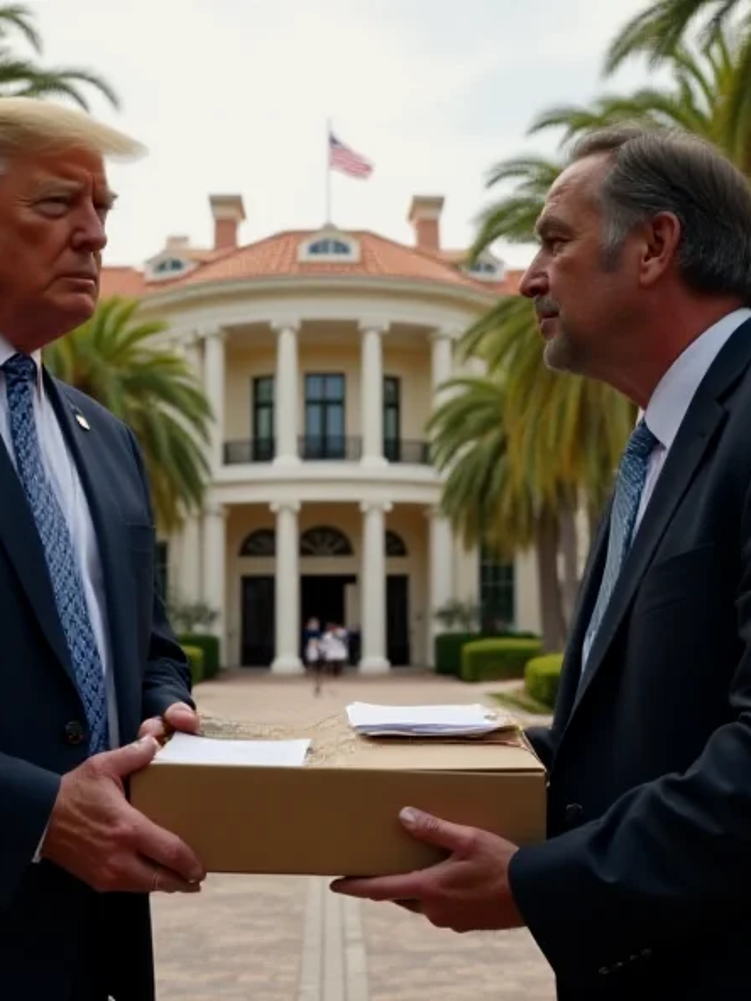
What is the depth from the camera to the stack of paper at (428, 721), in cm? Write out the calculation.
Opposite edges: (347, 720), (511, 722)
Actual size parallel to the image plane ≈ 28.0 cm
Size in the image = √((511 − 347)² + (722 − 720)²) = 164 px
Focal length ≈ 1290 px
Distance from the camera = focal length × actual size ÷ size in the image = 1290 × 28.0 ÷ 164 = 220.2 cm
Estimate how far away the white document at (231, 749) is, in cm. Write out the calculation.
Opposite edges: (162, 747), (307, 753)
Actual size parallel to the image plane ≈ 23.5 cm
Size in the image = √((307 − 162)² + (753 − 747)²) = 145 px
Distance from the camera = focal length × actual size ÷ size in the image = 1290 × 23.5 ÷ 145 = 209.1 cm
